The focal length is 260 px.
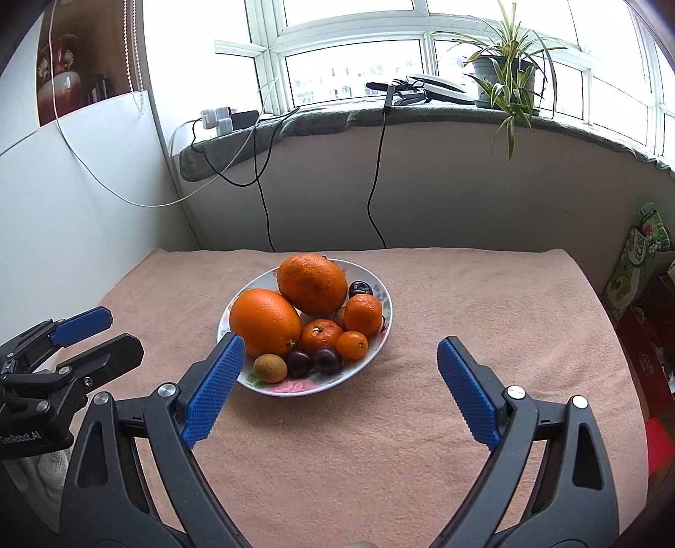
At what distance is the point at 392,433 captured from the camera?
16.9cm

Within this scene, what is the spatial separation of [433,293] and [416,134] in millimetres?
276

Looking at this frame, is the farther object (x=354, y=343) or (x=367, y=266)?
(x=367, y=266)

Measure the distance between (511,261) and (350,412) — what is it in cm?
28.9

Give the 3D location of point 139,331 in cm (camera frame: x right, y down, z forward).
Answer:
(-30.1, 9.9, 29.8)

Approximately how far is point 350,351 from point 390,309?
0.204 ft

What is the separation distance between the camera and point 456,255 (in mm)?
337

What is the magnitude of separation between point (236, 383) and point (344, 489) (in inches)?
5.70

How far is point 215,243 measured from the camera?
633mm

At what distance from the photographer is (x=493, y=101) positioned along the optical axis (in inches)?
10.00

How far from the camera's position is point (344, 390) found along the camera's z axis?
0.209m

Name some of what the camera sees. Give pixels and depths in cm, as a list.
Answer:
- floral plate (379, 337): 21.5 cm
- pink towel (464, 295): 27.6 cm

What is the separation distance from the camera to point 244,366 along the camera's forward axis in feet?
0.715

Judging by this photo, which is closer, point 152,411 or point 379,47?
point 152,411

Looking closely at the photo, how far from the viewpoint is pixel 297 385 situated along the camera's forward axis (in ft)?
0.639

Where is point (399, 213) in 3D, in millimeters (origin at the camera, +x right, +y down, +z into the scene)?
(115, -100, 476)

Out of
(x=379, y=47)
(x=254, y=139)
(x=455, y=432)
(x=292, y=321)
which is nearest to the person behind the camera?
(x=455, y=432)

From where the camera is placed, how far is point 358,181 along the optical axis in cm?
45.6
